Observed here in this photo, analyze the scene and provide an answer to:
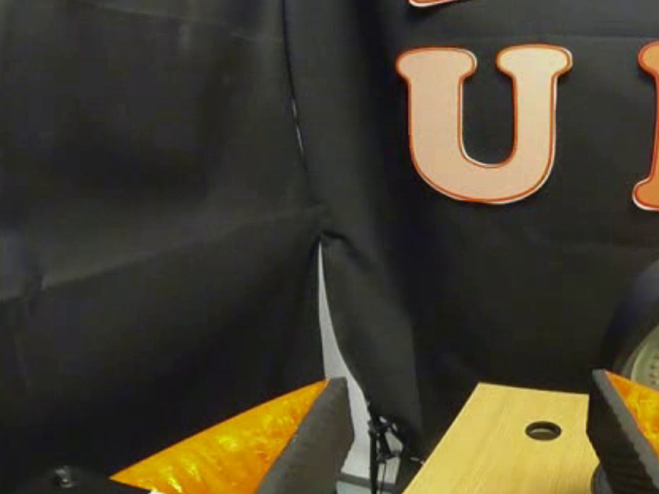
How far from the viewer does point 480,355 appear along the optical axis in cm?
102.6

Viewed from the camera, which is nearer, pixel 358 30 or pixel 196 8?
pixel 196 8

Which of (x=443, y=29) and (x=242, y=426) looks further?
(x=443, y=29)

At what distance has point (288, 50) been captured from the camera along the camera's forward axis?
104.5 cm

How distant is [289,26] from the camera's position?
1016 mm

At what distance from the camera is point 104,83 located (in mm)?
652

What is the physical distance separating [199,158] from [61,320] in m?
0.39

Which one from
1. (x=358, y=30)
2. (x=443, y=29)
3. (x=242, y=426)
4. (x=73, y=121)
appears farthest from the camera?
(x=358, y=30)

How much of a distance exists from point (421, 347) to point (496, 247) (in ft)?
1.30

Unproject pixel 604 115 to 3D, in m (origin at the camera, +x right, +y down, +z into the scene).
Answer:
(0.446, -0.240, 0.715)

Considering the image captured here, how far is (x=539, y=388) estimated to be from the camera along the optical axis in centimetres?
93.5

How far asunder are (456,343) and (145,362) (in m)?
0.66

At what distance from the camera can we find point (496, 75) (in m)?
0.81

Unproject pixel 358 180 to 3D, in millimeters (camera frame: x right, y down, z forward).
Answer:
(59, -159, 1063)

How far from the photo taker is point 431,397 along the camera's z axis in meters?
1.23

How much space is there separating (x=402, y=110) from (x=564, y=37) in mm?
368

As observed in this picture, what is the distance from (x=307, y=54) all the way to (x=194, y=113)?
34.2 cm

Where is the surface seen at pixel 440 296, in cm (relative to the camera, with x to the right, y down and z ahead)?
(22.9, 12.1, 104.8)

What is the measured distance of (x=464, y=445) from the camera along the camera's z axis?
0.73 meters

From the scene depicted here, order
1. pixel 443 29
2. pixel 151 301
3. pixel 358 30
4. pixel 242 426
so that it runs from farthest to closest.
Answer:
pixel 358 30, pixel 443 29, pixel 151 301, pixel 242 426

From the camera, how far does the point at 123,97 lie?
0.69 m

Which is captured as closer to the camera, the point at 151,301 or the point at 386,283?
the point at 151,301

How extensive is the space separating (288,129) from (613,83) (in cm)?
66.3
